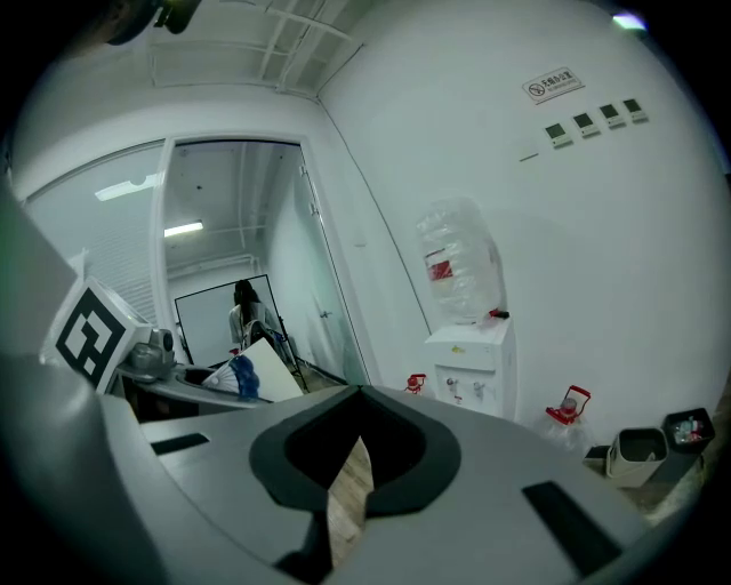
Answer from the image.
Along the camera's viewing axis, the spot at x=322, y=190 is 1040 millimetres out.
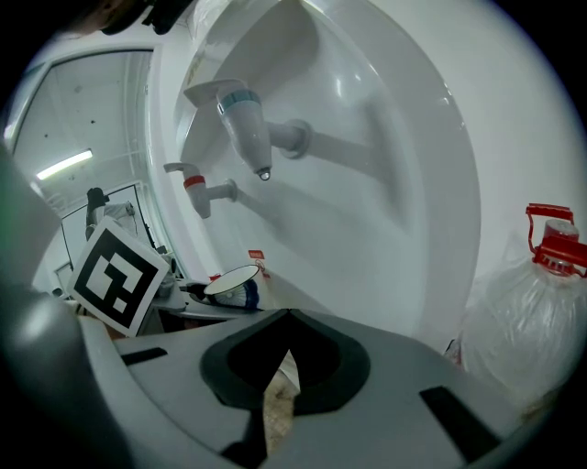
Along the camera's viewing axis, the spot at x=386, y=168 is 63 millimetres out.
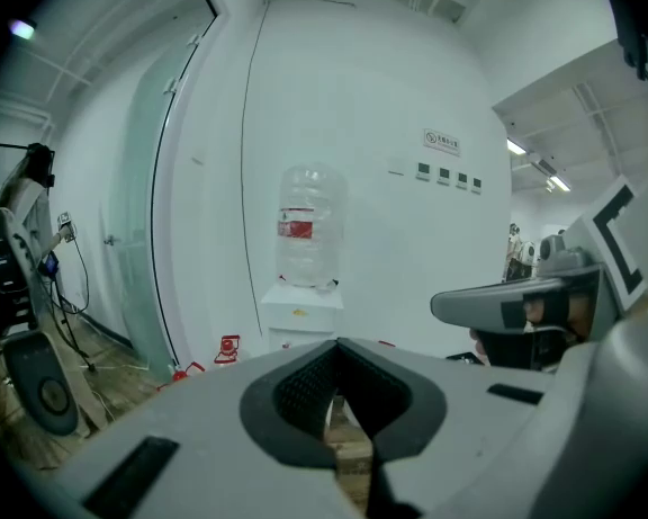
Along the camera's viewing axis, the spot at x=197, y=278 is 786 millimetres out.
